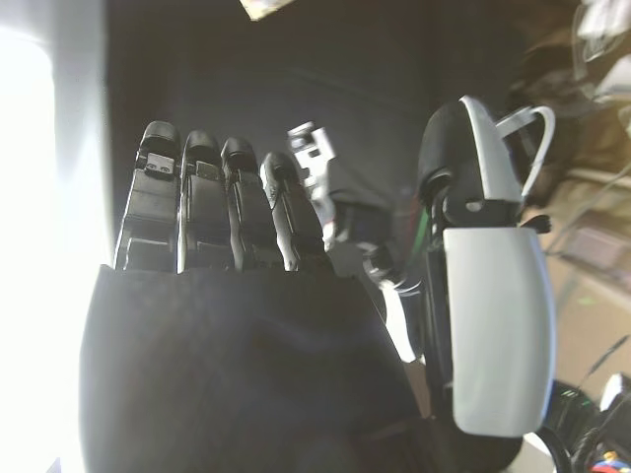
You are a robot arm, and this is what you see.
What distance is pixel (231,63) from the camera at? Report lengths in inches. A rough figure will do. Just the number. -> 26
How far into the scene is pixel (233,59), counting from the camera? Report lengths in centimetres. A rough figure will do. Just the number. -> 67
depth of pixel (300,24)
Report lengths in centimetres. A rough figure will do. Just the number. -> 68
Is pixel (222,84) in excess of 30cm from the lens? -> Yep
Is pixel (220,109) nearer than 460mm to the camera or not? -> Nope
